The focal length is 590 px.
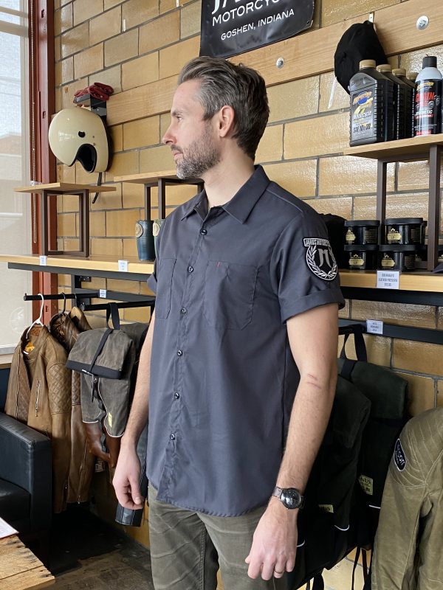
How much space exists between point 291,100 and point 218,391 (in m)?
1.18

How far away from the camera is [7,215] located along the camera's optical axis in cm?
340

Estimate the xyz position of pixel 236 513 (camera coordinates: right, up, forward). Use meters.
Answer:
(0.03, -0.47, 1.28)

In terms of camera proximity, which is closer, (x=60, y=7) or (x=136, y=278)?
(x=136, y=278)

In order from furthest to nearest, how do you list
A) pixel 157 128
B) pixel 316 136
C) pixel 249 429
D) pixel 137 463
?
pixel 157 128
pixel 316 136
pixel 137 463
pixel 249 429

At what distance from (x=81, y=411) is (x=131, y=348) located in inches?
20.4

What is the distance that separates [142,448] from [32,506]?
2.51 feet

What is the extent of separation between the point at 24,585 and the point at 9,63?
2.93m

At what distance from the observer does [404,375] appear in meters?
1.74

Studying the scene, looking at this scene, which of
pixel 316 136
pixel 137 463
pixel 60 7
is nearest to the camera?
pixel 137 463

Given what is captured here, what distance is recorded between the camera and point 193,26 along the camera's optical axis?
2.39 metres

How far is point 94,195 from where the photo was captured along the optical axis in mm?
3057

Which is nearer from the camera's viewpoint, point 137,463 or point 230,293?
point 230,293

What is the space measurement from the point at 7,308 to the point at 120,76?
4.96 feet

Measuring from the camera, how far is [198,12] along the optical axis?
2365 millimetres

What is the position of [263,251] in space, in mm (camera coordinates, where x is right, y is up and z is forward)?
(90, 95, 1274)

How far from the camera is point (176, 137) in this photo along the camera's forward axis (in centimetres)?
140

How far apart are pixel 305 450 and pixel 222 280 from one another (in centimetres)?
40

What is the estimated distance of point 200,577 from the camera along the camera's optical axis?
1.50 meters

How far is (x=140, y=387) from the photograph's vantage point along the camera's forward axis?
1604mm

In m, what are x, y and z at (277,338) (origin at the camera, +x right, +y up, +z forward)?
(0.12, -0.10, 1.28)

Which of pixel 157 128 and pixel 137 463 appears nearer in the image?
pixel 137 463

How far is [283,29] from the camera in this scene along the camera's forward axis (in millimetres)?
2023
